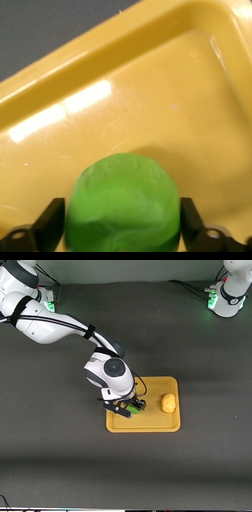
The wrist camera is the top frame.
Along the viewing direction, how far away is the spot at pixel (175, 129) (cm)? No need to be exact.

18 cm

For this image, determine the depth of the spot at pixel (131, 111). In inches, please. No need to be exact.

7 in

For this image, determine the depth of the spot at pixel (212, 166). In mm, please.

176 mm

